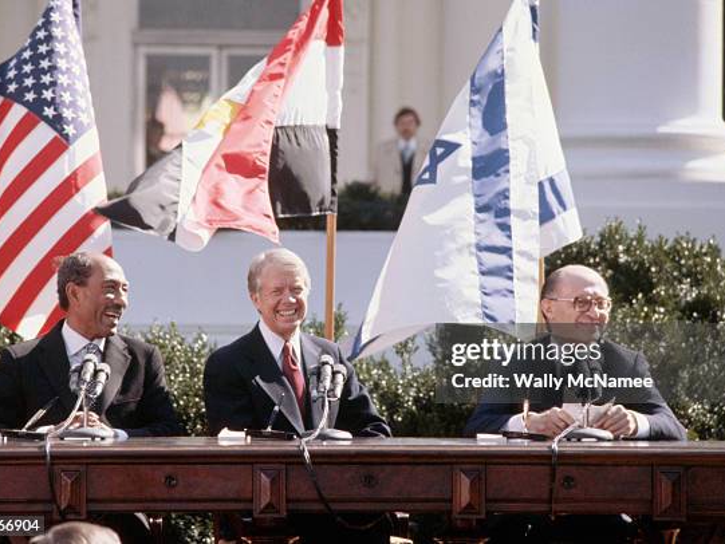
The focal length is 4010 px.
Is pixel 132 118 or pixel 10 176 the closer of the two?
pixel 10 176

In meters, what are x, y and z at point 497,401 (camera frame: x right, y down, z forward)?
(0.53, 0.51, 15.84)

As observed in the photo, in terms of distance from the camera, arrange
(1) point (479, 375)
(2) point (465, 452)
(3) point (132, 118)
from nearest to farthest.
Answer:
(2) point (465, 452)
(1) point (479, 375)
(3) point (132, 118)

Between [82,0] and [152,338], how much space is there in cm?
1402

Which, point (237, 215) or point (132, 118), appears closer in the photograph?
point (237, 215)

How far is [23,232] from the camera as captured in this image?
61.1 ft

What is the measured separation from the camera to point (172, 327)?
1975 cm

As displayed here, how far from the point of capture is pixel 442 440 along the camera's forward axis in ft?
48.6

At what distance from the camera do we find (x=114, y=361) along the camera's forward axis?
52.4ft

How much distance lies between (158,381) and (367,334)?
131 centimetres

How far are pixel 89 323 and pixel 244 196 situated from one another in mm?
1946

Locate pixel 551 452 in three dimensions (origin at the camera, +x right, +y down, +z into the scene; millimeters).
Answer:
(649, 619, 13781)

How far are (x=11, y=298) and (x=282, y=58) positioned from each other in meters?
1.65

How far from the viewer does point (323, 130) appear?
18.3m

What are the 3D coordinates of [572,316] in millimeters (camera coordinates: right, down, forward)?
(824, 176, 15727)

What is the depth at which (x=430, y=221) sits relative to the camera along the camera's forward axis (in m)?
17.3

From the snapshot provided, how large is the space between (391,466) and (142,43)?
20395 mm

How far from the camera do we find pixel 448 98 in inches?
1273

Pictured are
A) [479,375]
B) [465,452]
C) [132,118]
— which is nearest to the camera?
[465,452]

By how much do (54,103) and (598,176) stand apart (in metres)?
6.90

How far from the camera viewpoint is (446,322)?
56.3 ft

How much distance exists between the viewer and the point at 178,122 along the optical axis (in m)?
34.3

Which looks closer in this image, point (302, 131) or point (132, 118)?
point (302, 131)
